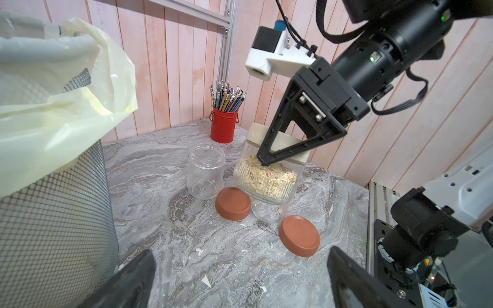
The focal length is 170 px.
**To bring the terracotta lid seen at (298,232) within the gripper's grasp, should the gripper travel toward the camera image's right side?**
yes

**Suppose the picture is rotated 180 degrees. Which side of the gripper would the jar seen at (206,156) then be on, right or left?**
right

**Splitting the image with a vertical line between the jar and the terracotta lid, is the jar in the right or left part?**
left

